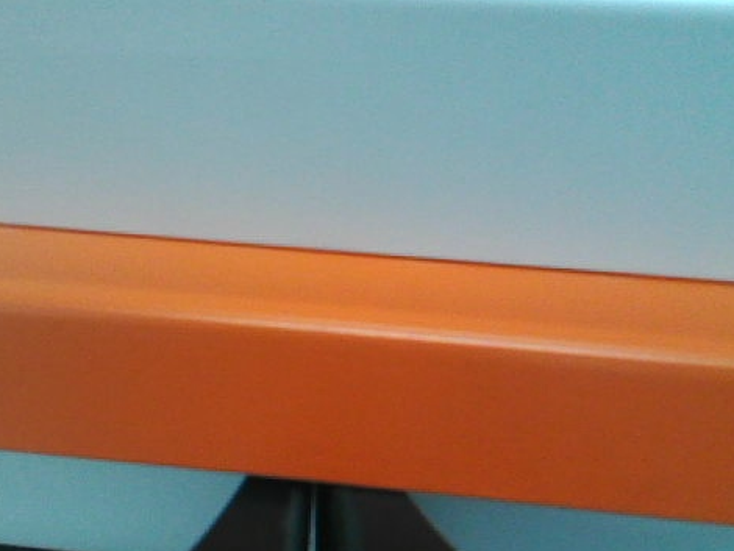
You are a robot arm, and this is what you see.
What is the orange bar's position relative to the fingertips, in the tool frame, in millimetres? Number only. Count right and up and forward as positive. Answer: +33, +29, -26
